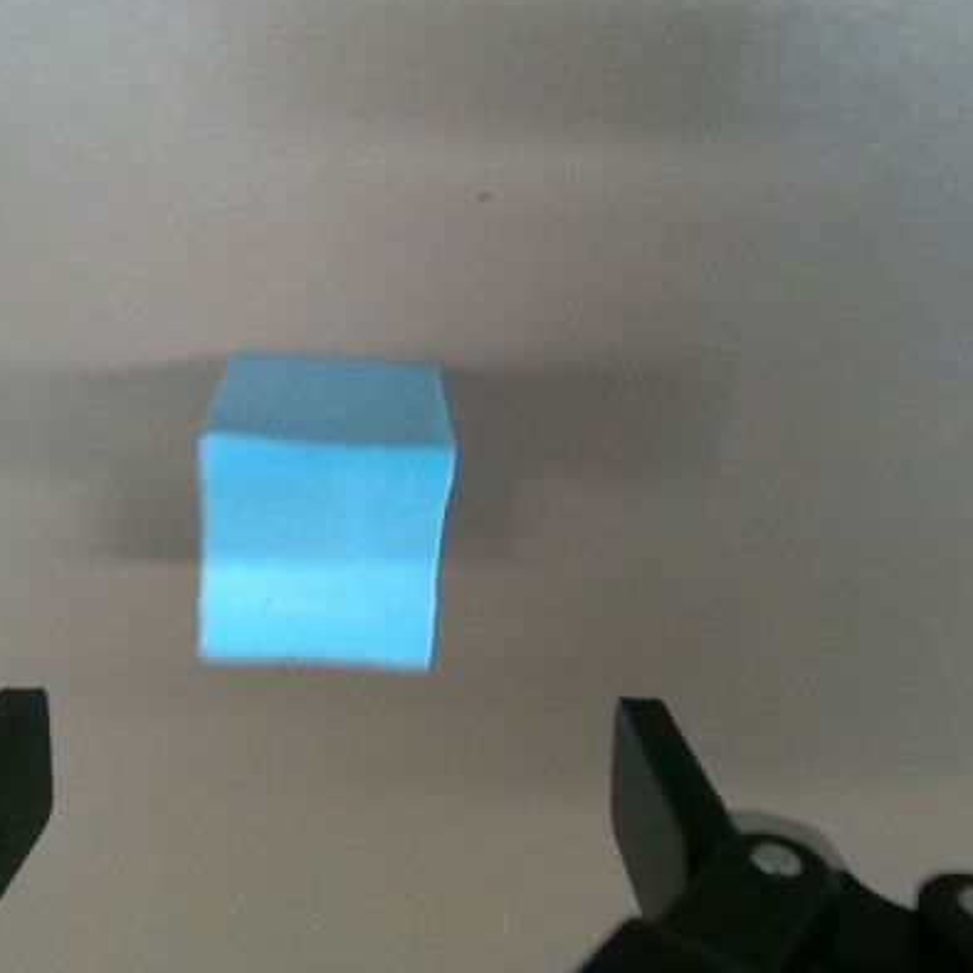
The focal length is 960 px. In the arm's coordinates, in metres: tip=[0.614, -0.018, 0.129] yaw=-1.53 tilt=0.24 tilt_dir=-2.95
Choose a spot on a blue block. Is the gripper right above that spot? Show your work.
Blue block: pixel (327, 517)
Spot straight below the gripper: (338, 560)
Offset right in the image ≈ -0.003 m
Offset up in the image ≈ 0.012 m
Image right, in the arm's axes = (cos(yaw), sin(yaw)) = (cos(-1.53), sin(-1.53)) = (0.041, -0.999)
Image up, in the arm's axes = (-sin(yaw), cos(yaw)) = (0.999, 0.041)
Move = offset right × image right + offset up × image up = -0.003 × (0.041, -0.999) + 0.012 × (0.999, 0.041) = (0.012, 0.003) m
Goal = tip + move = (0.614, -0.018) + (0.012, 0.003) = (0.626, -0.015) m
Distance to move = √(0.012² + 0.003²) = 0.012 m
Lined up (within 0.02 m)? 0.012 < 0.02, so yes
